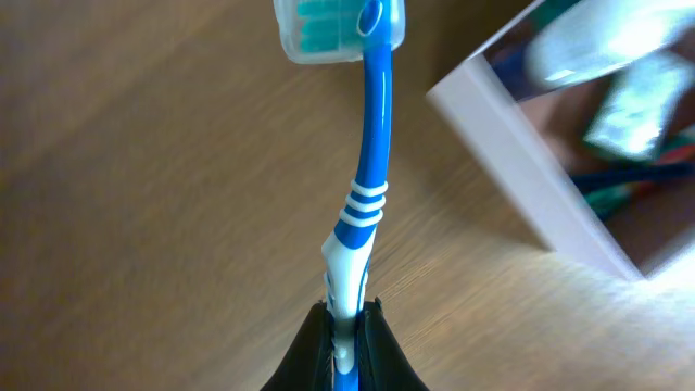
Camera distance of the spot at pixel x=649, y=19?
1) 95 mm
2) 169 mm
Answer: 2
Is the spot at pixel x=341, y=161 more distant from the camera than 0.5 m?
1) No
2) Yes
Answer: 1
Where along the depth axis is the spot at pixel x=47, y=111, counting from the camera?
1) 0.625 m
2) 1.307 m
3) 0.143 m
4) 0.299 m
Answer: 4
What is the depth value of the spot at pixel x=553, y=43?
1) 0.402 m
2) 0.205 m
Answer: 2
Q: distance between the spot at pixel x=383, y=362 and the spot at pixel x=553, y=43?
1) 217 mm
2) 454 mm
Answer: 1
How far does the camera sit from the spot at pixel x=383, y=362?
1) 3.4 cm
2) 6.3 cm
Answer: 2
